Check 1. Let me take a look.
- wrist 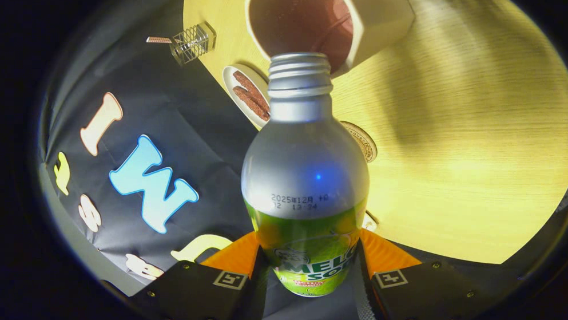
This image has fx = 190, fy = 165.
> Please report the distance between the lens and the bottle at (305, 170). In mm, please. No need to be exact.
72
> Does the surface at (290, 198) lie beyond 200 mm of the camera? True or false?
false
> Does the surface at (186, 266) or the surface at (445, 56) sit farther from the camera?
surface at (445, 56)
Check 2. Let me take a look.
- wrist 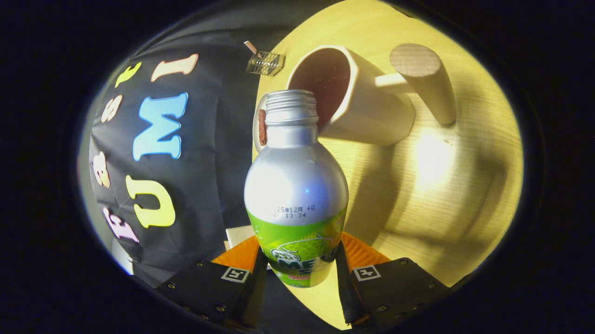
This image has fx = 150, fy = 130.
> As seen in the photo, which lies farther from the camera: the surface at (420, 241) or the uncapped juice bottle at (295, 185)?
surface at (420, 241)
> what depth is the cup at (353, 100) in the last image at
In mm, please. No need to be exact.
85
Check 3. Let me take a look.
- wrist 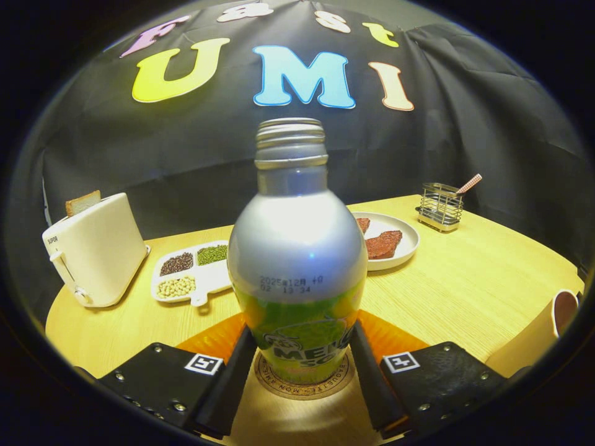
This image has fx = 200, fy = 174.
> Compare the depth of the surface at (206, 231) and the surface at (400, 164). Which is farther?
surface at (400, 164)
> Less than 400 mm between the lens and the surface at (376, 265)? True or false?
true
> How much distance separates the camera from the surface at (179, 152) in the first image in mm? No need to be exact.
587
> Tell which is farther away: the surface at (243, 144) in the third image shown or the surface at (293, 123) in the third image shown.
surface at (243, 144) in the third image shown
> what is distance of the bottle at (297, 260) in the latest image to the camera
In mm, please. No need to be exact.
66
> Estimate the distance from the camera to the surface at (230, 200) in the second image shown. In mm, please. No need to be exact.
636
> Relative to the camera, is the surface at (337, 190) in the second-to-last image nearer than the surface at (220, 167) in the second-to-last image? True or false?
true
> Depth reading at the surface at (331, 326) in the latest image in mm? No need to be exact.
77
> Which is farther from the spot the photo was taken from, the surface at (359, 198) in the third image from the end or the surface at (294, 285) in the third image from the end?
surface at (294, 285) in the third image from the end
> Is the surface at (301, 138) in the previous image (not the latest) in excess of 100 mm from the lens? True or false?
false
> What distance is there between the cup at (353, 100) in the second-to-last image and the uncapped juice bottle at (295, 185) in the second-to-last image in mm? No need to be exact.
73
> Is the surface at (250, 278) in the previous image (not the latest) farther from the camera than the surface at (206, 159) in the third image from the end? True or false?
false
